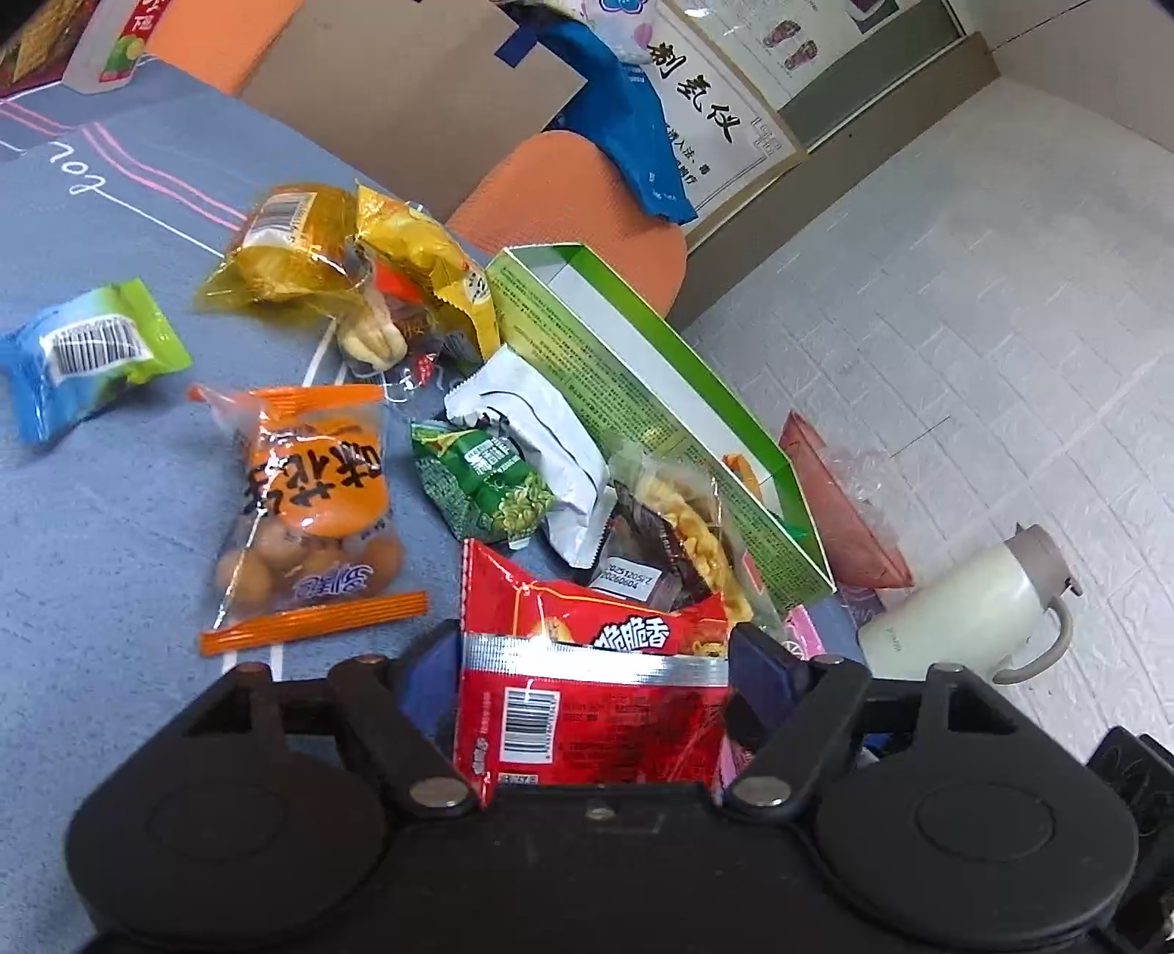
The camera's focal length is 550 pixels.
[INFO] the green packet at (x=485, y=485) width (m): 0.038
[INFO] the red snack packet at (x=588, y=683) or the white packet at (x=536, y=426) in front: red snack packet
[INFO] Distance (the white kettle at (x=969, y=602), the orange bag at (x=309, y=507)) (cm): 57.4
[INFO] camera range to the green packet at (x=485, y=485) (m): 0.195
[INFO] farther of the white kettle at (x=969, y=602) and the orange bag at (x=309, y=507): white kettle
